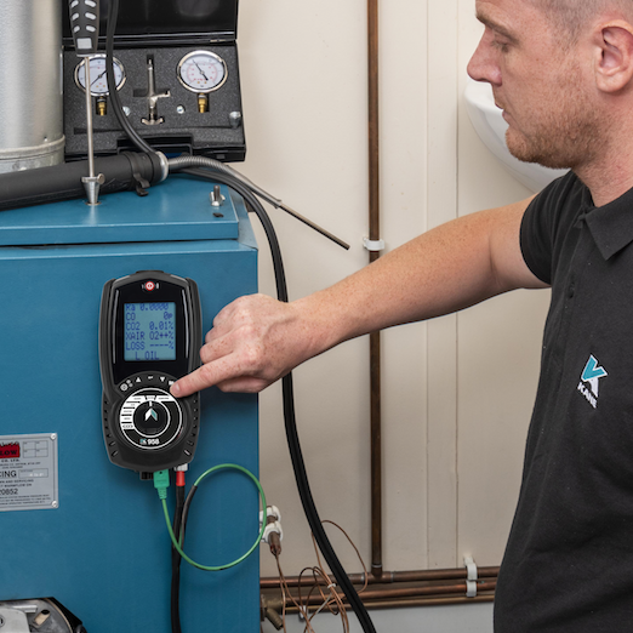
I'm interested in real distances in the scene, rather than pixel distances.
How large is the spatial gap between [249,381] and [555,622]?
41cm

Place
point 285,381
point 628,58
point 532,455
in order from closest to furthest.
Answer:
point 628,58, point 532,455, point 285,381

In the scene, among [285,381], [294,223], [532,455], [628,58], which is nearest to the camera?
[628,58]

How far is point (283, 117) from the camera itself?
1714 mm

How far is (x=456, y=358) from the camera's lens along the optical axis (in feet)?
6.09

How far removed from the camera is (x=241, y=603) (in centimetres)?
105

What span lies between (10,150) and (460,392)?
1.07 m

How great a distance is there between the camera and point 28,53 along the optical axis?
1131mm

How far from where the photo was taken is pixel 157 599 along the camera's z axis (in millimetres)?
1026

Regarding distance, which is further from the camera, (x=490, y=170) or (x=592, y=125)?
(x=490, y=170)

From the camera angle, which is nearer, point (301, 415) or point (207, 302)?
point (207, 302)

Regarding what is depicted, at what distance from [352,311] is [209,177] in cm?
28

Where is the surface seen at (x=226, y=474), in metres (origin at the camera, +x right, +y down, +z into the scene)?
(-0.10, 0.17, 1.01)

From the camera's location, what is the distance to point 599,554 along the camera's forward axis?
896mm

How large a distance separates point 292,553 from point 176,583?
933 mm

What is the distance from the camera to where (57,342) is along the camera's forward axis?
0.95 m

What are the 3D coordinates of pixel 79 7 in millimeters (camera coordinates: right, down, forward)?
(-267, -348, 1022)

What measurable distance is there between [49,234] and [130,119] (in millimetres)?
405

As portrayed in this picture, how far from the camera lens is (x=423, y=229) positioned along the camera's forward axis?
178 centimetres

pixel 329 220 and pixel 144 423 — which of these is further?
pixel 329 220

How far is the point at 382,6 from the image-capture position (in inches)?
66.0

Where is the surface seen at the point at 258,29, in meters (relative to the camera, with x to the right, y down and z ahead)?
(-0.11, -0.53, 1.67)

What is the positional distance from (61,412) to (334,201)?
0.91 metres
